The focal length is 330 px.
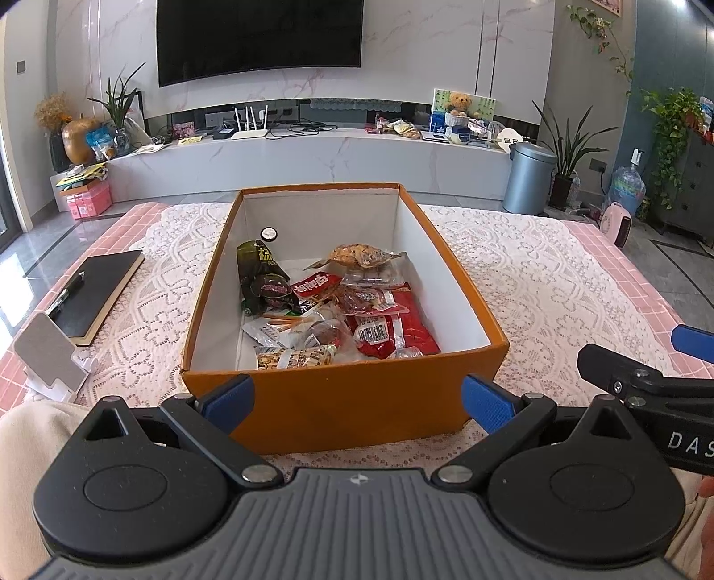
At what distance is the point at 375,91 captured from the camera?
1.677 meters

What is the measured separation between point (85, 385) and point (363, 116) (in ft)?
6.592

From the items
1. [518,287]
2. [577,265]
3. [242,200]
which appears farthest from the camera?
[577,265]

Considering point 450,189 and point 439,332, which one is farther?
point 450,189

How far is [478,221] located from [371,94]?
1497 mm

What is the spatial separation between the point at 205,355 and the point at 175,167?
1912 mm

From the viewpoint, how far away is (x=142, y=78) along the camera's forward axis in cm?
144.2

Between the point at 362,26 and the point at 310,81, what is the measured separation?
456 mm

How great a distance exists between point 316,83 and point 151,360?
6.088 ft

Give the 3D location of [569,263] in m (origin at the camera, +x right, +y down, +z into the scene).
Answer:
(0.392, -0.065, 0.529)

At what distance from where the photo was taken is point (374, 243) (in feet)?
1.583

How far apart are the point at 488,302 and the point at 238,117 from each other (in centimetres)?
188.5

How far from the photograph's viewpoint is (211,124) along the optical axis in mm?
1736

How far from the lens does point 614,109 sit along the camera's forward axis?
1587mm

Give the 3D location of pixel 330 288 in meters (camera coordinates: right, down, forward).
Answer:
(-0.034, -0.012, 0.400)

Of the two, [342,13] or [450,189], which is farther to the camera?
[450,189]

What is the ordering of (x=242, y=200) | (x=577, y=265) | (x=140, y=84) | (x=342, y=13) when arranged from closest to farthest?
(x=242, y=200) → (x=577, y=265) → (x=342, y=13) → (x=140, y=84)

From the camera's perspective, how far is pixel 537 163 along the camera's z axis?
148.1cm

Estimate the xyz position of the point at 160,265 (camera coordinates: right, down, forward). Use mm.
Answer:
(-318, -53, 467)

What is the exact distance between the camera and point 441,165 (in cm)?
172.1

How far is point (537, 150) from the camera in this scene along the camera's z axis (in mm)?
1472

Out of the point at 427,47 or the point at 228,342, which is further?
the point at 427,47

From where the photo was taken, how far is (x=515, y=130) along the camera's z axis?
1.804m
